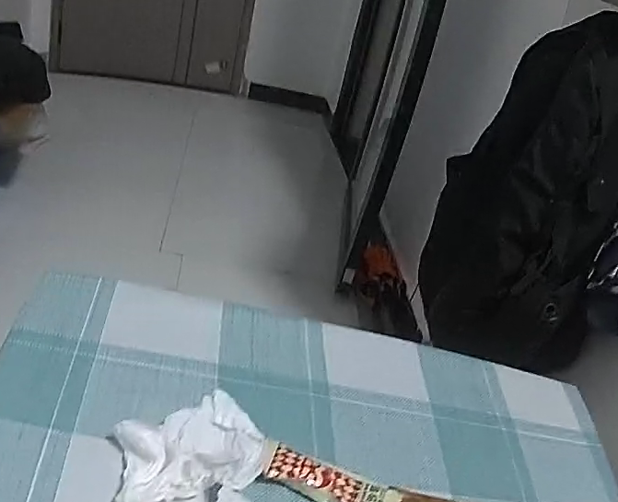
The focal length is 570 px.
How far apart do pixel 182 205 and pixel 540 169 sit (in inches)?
40.20

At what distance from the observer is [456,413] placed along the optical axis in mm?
367

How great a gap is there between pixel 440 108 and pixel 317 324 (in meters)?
0.849

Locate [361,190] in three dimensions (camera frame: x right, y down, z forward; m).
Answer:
(0.137, -0.157, 1.451)

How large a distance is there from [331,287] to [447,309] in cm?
59.5

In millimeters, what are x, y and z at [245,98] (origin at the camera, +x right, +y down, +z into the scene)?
(-239, -660, 2388)

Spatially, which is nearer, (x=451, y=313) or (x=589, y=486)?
(x=589, y=486)

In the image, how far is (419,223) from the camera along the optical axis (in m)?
1.160

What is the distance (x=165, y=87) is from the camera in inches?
89.72

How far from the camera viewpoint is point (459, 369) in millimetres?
406

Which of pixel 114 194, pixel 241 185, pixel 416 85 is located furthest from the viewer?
pixel 241 185

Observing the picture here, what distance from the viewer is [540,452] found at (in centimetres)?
36.0

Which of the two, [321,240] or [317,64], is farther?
[317,64]

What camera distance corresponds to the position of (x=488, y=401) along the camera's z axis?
388mm

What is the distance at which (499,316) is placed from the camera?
58.2 cm

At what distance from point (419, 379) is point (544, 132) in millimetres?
300

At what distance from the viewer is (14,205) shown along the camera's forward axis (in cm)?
121.3
